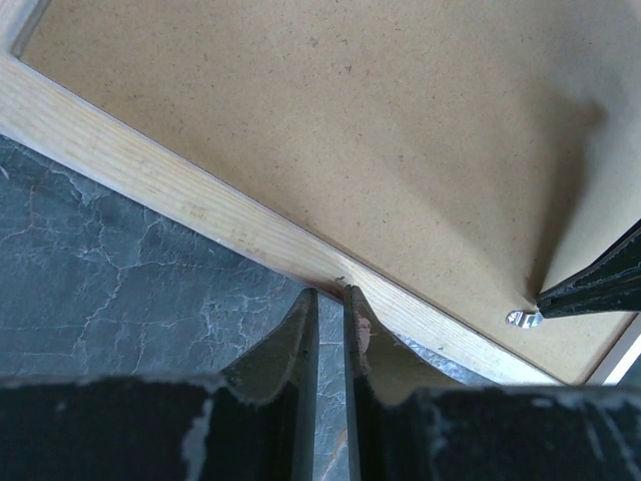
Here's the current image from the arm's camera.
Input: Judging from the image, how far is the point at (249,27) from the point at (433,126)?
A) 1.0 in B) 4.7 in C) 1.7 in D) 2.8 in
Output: D)
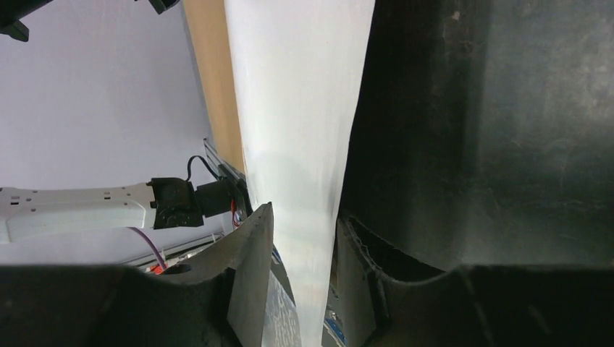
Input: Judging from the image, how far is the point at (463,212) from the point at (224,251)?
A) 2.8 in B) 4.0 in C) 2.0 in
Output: B)
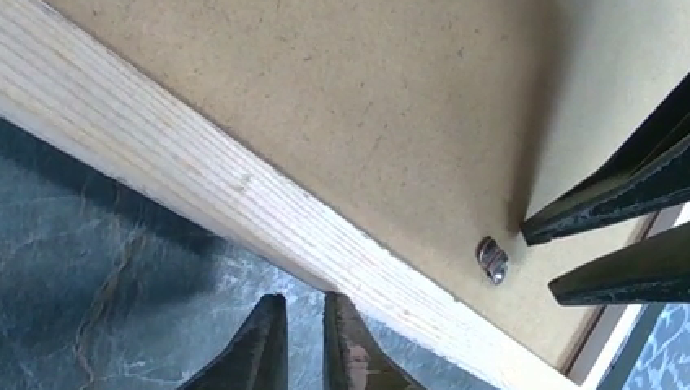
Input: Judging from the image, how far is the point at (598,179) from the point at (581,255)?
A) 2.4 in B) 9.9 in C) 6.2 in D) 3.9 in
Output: A)
